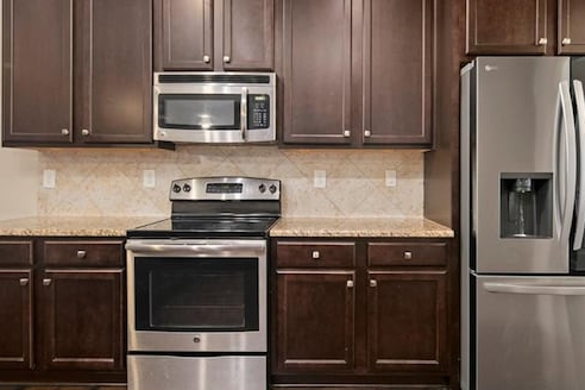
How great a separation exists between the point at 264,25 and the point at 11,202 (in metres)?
2.12

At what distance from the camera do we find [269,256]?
285 centimetres

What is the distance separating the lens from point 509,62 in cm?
247

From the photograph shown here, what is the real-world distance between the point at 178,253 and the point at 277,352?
0.76 m

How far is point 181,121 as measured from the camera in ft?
10.3

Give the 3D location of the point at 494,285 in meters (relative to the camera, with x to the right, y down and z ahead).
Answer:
(0.99, 0.45, 2.54)

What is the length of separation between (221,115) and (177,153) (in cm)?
60

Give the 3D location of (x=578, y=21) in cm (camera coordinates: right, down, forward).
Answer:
(149, -90, 262)

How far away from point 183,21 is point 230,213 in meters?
1.23

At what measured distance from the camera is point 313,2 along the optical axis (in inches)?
123

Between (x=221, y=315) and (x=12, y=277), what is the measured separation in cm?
117

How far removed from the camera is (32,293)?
9.63 feet

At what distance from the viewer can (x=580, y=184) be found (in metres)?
2.40

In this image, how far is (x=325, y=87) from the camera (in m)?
3.14

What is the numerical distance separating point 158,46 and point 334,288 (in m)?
1.78

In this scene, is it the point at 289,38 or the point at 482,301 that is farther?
the point at 289,38

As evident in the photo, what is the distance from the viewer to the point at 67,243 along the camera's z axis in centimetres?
292

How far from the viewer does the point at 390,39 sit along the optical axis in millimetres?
3094

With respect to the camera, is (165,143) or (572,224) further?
(165,143)

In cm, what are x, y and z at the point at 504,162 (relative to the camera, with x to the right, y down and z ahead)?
(104, -16, 251)

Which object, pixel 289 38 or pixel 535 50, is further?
pixel 289 38
